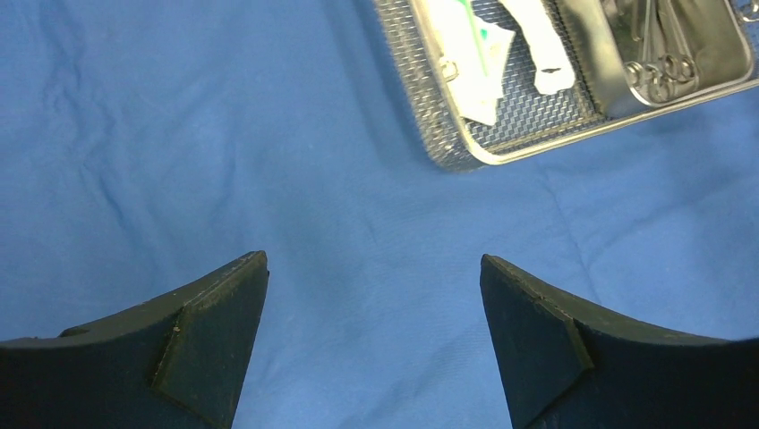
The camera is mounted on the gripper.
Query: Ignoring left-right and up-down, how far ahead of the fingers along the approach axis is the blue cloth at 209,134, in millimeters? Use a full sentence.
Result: The approach depth from the fingertips to the blue cloth at 209,134 is about 134 millimeters.
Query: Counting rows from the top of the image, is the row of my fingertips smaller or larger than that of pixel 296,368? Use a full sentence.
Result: The row number is smaller for the fingertips.
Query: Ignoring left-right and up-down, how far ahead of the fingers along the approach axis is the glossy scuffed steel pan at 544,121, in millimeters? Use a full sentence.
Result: The approach depth from the fingertips to the glossy scuffed steel pan at 544,121 is about 195 millimeters.
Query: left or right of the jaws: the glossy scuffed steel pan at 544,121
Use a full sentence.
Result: In the photo, the glossy scuffed steel pan at 544,121 is found to the right of the gripper.
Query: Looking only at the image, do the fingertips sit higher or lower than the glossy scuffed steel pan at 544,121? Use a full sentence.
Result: The fingertips are lower in the image.
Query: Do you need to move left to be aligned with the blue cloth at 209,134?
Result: yes
